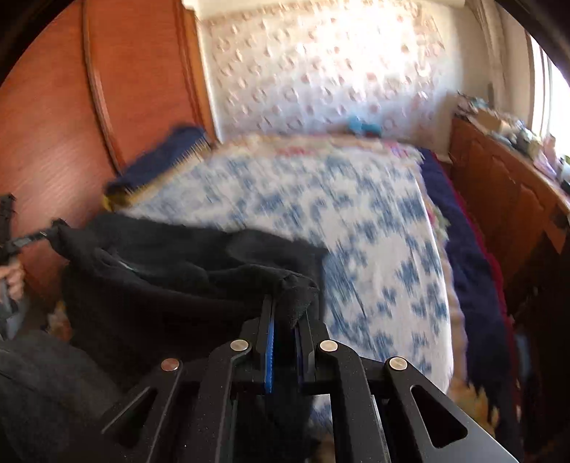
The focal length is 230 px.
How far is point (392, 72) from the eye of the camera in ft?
4.68

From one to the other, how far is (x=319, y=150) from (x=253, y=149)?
421 mm

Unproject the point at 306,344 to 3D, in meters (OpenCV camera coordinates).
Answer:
(0.008, 0.042, 0.078)

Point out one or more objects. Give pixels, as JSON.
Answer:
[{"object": "bed", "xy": [380, 230]}]

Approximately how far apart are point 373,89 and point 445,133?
0.74m

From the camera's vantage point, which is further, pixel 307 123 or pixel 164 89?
pixel 307 123

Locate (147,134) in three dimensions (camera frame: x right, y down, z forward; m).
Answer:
(-0.727, -0.532, 0.998)

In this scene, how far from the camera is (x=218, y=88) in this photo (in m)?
2.01

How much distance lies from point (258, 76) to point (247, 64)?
173 millimetres

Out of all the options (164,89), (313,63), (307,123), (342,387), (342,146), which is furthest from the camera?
(307,123)

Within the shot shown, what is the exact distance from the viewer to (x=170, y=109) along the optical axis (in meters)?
1.11

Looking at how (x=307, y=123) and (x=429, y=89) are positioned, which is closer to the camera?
(x=429, y=89)

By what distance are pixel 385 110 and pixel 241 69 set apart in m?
1.39

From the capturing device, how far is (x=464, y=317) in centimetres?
42.1

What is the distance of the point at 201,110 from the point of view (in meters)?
1.39

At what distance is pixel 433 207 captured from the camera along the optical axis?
2.662 feet

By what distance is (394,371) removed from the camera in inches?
2.28

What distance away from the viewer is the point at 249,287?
0.13 m
